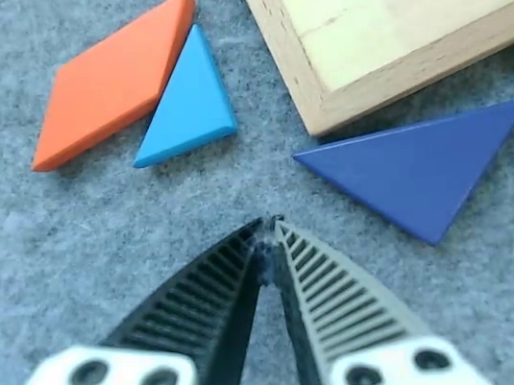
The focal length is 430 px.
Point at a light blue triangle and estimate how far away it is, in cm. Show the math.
Position in the image: (187, 102)
Opposite edges: (163, 94), (237, 127)
Span in pixels = sqrt((237 - 163)^2 + (127 - 94)^2) = 81 px
Real span ≈ 2.6 cm
Distance = focal length * real span / span in pixels = 430 * 2.6 / 81 = 13.8 cm
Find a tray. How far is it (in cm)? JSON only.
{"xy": [387, 12], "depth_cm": 12.9}
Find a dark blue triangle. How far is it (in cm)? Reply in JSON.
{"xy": [416, 169], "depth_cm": 11.9}
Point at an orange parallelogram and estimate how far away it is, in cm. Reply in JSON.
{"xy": [113, 78], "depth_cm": 13.6}
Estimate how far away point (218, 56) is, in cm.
14.0
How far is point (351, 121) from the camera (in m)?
0.124
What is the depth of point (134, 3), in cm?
14.5
